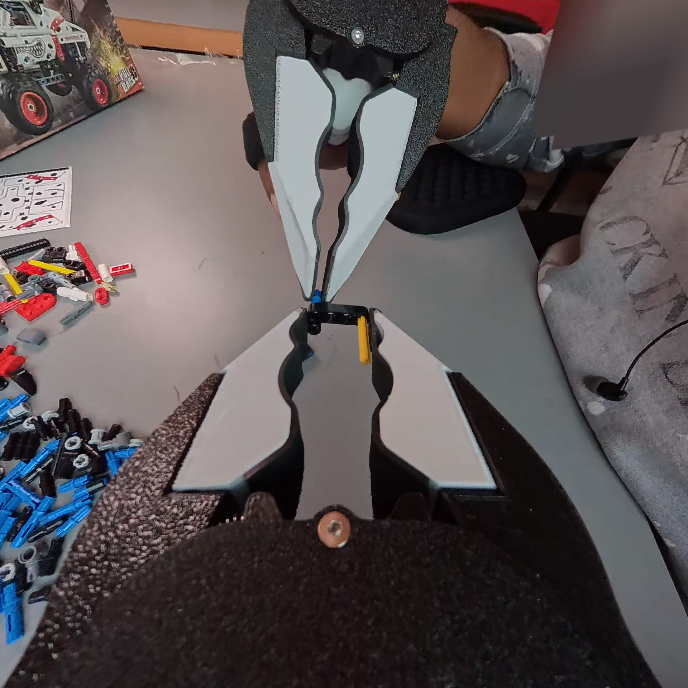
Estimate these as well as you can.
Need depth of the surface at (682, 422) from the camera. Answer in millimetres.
It's 156 millimetres away.
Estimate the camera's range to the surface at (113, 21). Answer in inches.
It's 14.1 inches away.
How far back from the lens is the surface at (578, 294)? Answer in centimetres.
I'd estimate 22.4 centimetres.
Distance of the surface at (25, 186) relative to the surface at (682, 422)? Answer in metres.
About 0.567 metres apart.
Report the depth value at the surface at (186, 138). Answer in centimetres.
Depth: 36.2 centimetres.
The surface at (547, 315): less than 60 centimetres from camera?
Yes
